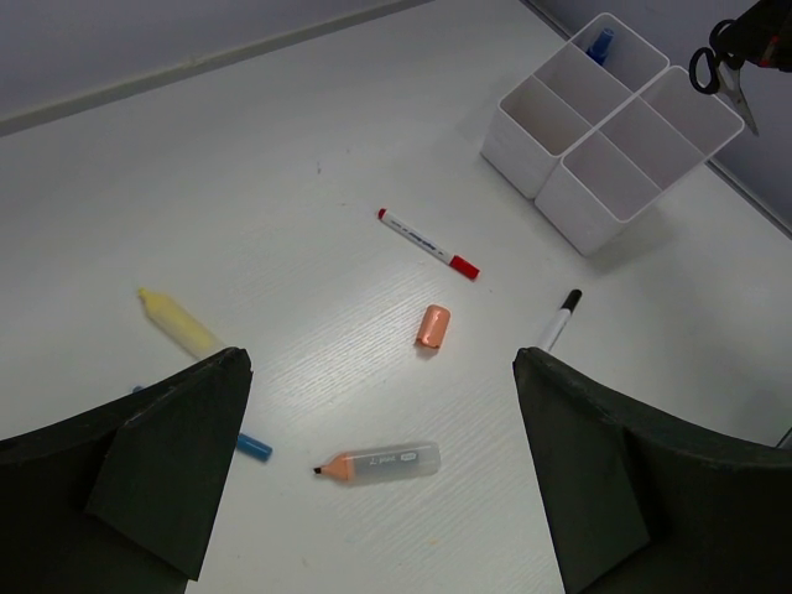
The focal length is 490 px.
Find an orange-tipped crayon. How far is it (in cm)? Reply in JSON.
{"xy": [378, 463], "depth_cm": 38.8}
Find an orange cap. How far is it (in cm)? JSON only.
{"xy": [433, 327], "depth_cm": 44.9}
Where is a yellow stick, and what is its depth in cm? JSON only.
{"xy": [180, 322], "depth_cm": 41.4}
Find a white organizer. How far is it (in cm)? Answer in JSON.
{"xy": [522, 151], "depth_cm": 52.2}
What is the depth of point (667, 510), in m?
0.065
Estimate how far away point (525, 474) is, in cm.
41.4
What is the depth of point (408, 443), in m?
0.409
